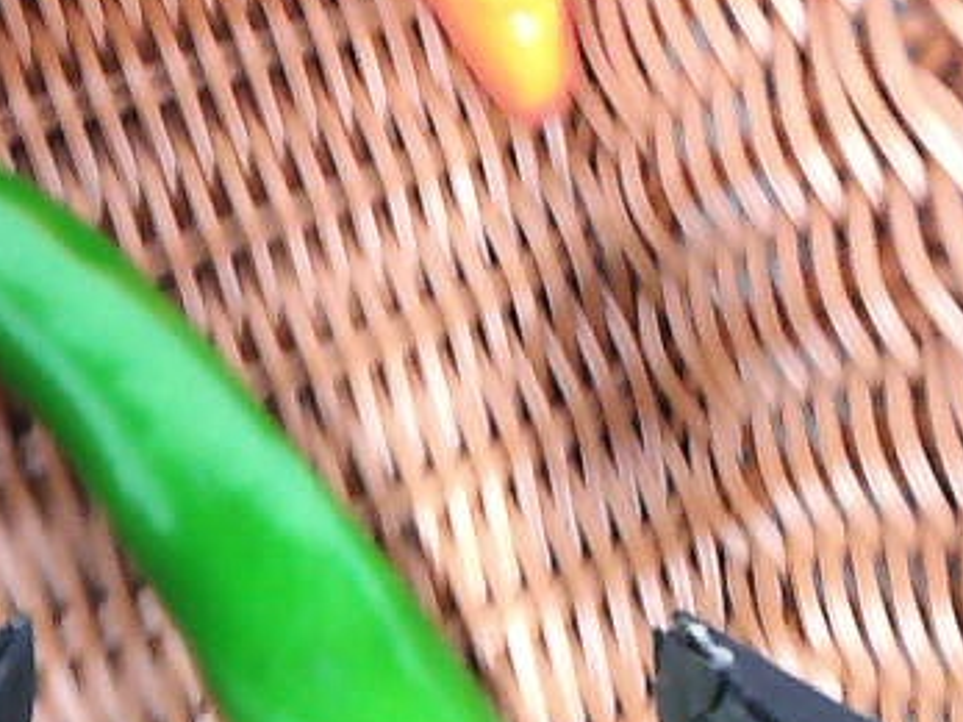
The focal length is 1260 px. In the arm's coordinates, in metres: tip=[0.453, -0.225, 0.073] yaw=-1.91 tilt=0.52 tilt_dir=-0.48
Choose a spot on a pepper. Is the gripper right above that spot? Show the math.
Pepper: pixel (192, 470)
Where the gripper would land: (342, 654)
Offset right in the image ~ -0.018 m
Offset up in the image ~ 0.021 m
Image right, in the arm's axes = (cos(yaw), sin(yaw)) = (cos(-1.91), sin(-1.91)) = (-0.333, -0.943)
Image up, in the arm's axes = (-sin(yaw), cos(yaw)) = (0.943, -0.333)
Move = offset right * image right + offset up * image up = -0.018 * (-0.333, -0.943) + 0.021 * (0.943, -0.333) = (0.026, 0.010) m
Target = tip + move = (0.453, -0.225) + (0.026, 0.010) = (0.479, -0.215) m
Distance to move = sqrt(0.026**2 + 0.010**2) = 0.028 m
Lined up (within 0.02 m)? 0.028 >= 0.02, so no
